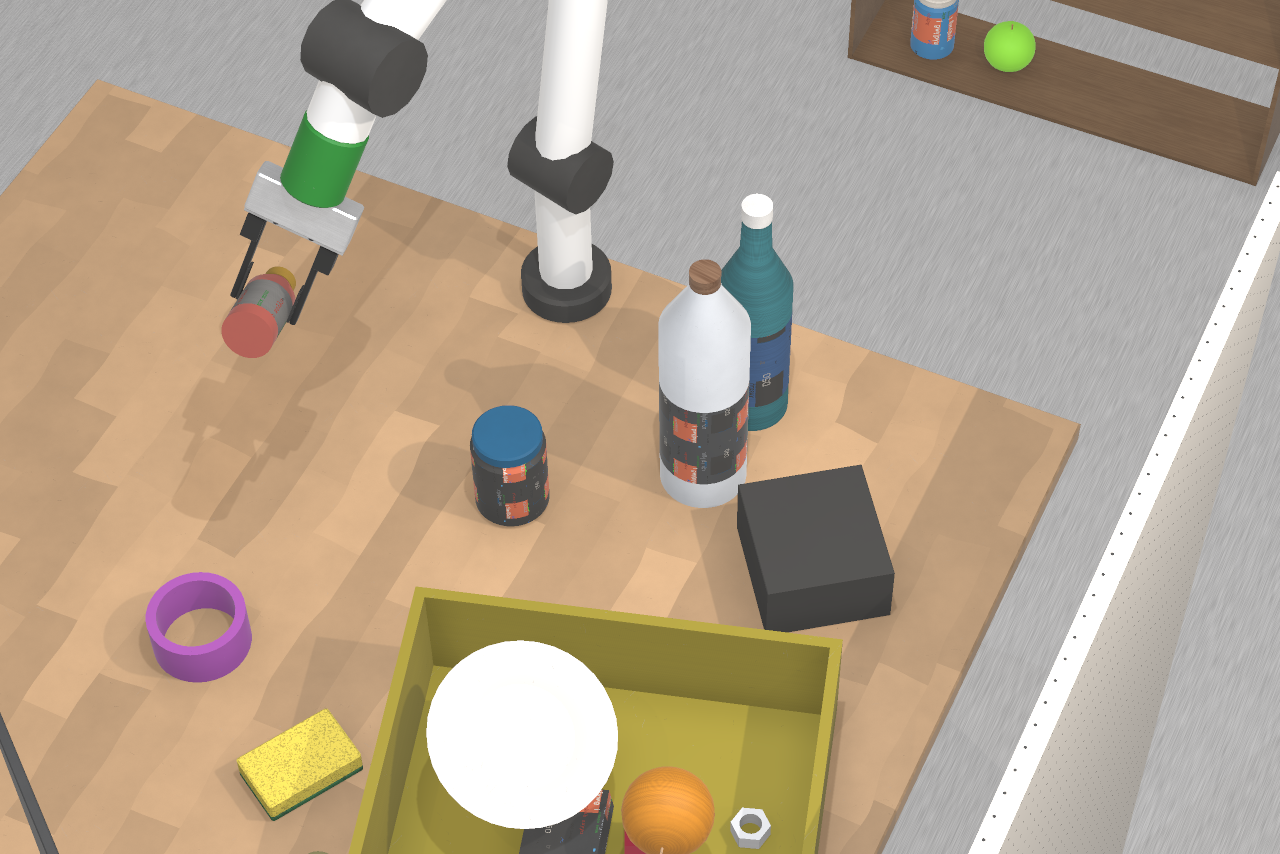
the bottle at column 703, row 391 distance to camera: 2.59 m.
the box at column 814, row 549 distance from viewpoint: 2.61 m.
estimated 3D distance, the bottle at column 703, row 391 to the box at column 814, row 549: 0.19 m.
